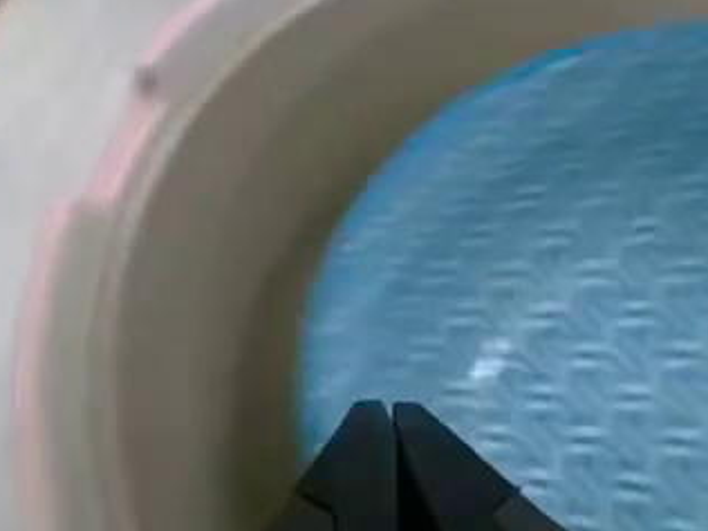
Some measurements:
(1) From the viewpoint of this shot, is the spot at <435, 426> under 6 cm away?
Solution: no
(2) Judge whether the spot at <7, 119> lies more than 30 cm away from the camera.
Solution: no
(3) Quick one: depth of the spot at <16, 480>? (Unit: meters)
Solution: ~0.171 m
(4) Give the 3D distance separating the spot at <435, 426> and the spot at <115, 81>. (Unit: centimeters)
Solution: ~17.1 cm
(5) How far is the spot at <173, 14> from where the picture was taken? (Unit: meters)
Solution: ~0.234 m
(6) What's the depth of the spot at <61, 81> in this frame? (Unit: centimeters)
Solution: ~21.9 cm
